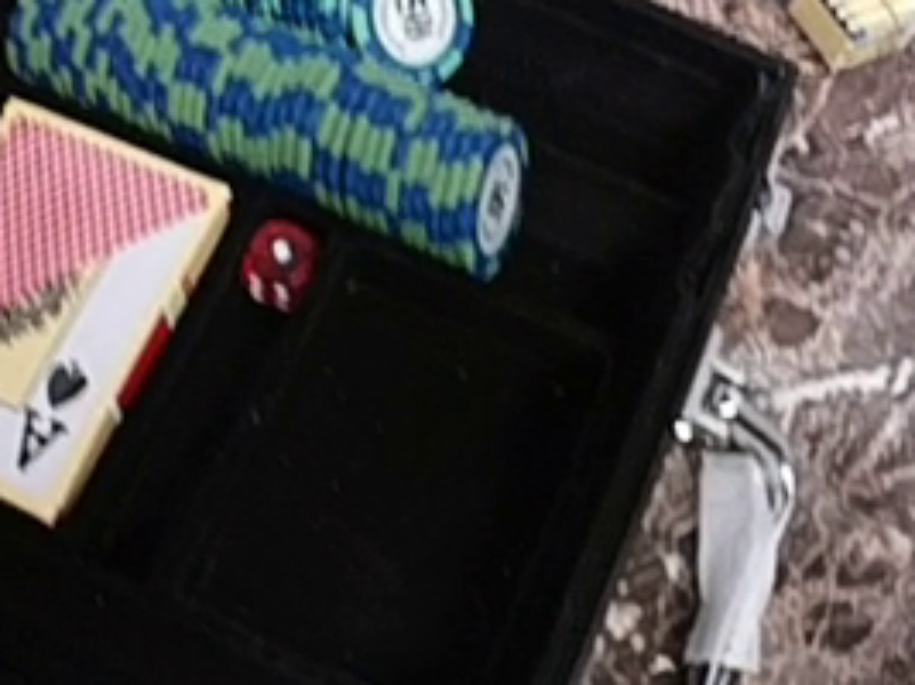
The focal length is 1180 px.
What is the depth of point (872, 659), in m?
0.289
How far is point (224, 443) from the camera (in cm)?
26.4
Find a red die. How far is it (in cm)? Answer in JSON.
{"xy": [282, 255], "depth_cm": 28.0}
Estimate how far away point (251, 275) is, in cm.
27.9
